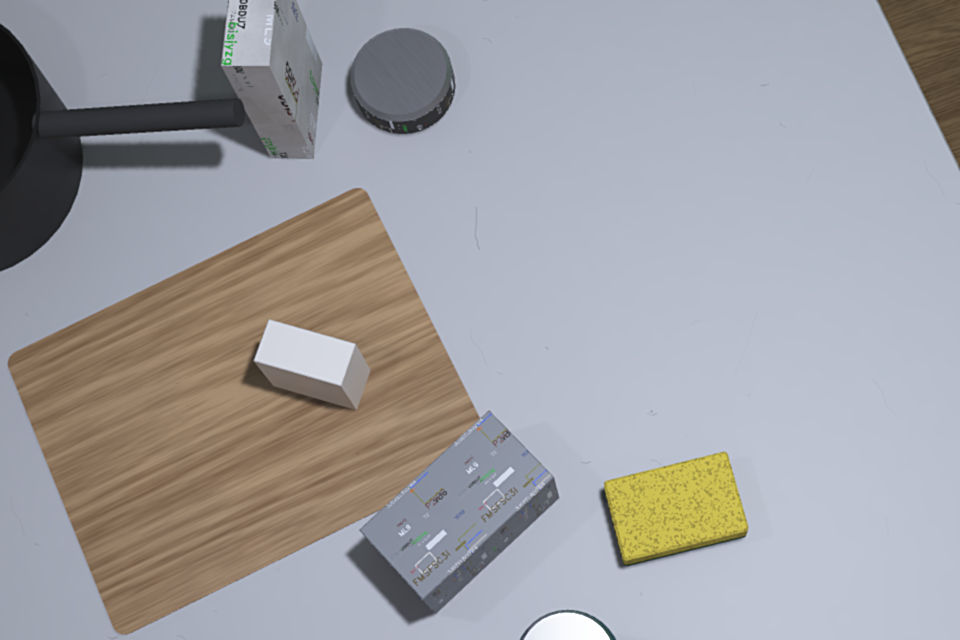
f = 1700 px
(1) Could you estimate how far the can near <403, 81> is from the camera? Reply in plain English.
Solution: 4.6 ft or so.
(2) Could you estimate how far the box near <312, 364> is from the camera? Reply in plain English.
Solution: 4.2 ft or so.
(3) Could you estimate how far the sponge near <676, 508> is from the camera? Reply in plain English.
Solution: 4.2 ft or so.
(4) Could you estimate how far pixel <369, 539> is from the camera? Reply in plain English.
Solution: 4.1 ft or so.
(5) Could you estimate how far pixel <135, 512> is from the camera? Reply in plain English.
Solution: 4.4 ft or so.
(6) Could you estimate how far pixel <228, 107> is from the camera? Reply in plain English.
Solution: 4.2 ft or so.
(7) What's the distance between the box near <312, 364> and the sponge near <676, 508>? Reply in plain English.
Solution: My estimate is 1.0 ft.
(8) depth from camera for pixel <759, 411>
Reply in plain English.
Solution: It's roughly 4.3 ft from the lens.
